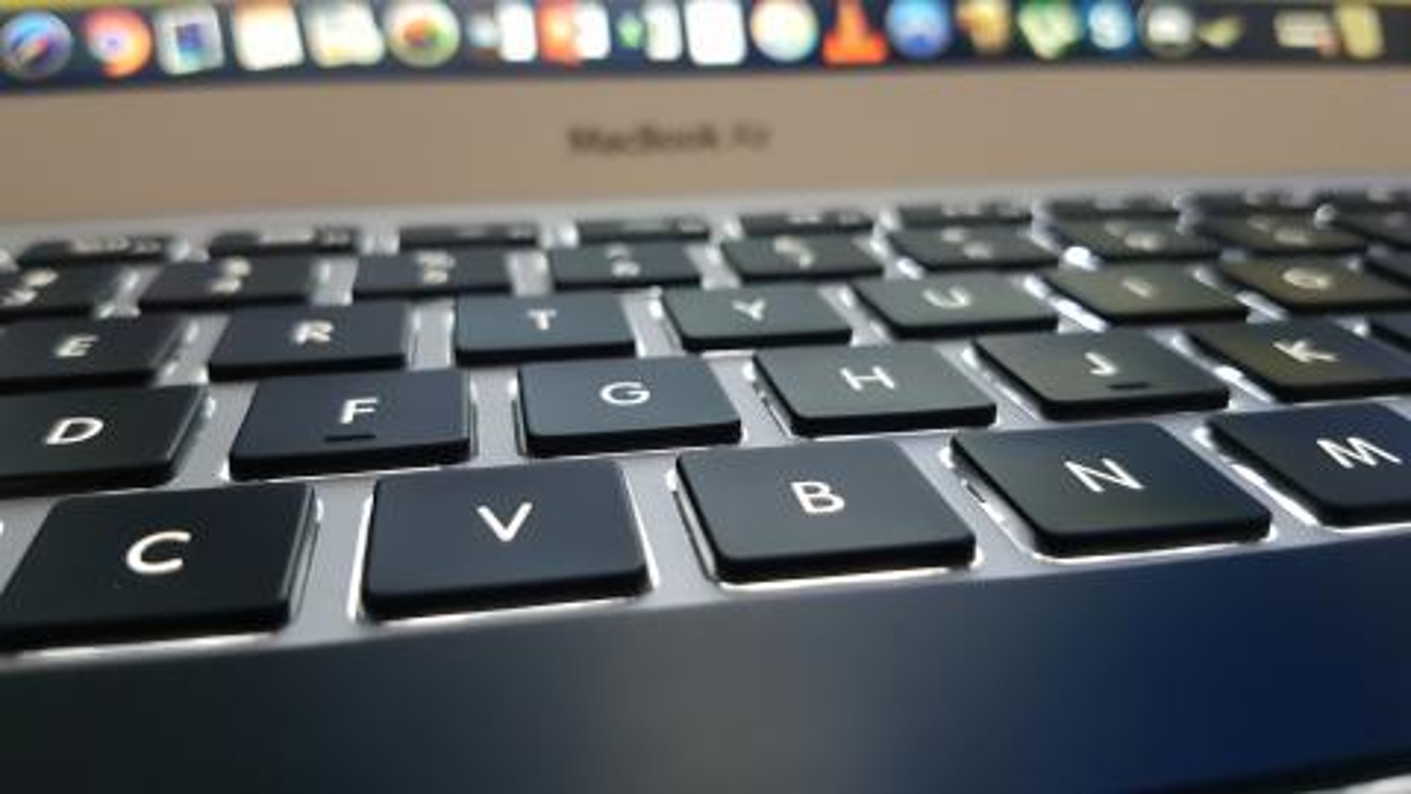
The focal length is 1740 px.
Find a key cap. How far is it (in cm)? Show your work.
Location: (1112, 489)
Edges: (956, 451), (1271, 519)
Span in the image = √((1271 − 956)² + (519 − 451)²) = 322 px
Physical span ≈ 2.0 cm
Distance = focal length × physical span ÷ span in the image = 1740 × 2.0 ÷ 322 = 10.8 cm
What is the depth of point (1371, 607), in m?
0.100
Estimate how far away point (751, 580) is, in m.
0.099
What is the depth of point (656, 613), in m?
0.097
